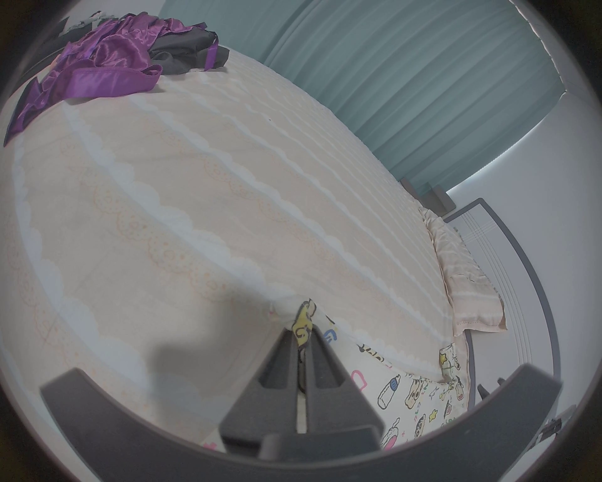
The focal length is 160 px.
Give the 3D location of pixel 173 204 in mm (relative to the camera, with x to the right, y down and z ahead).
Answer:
(-81, -23, 87)

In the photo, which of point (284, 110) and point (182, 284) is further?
point (284, 110)

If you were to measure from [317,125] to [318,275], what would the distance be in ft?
1.440

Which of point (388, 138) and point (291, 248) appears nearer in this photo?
point (291, 248)

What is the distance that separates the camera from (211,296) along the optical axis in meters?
0.079

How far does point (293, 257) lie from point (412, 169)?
1.480 metres

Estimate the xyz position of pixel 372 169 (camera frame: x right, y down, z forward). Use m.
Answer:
(0.253, -0.249, 0.514)

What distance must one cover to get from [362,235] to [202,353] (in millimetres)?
213

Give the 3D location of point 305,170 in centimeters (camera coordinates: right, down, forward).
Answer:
(0.7, -9.5, 20.7)

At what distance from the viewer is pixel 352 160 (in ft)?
1.300

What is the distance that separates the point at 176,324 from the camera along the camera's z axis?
6.2 cm

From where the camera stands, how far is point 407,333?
176 mm

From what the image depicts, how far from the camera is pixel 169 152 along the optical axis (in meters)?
0.099

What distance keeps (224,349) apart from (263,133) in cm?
23.8

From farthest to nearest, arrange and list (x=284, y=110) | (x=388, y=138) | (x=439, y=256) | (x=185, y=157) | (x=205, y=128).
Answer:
(x=388, y=138) > (x=439, y=256) > (x=284, y=110) > (x=205, y=128) > (x=185, y=157)

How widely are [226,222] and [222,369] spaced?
88 mm

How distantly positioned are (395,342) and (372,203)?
0.255m

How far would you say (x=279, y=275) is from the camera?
111 mm

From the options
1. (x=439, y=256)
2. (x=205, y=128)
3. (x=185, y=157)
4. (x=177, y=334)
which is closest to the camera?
(x=177, y=334)

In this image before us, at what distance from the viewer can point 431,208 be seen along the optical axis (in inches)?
43.63

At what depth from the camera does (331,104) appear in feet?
3.010

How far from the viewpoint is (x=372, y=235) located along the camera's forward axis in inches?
9.30

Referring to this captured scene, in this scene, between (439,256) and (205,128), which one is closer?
(205,128)
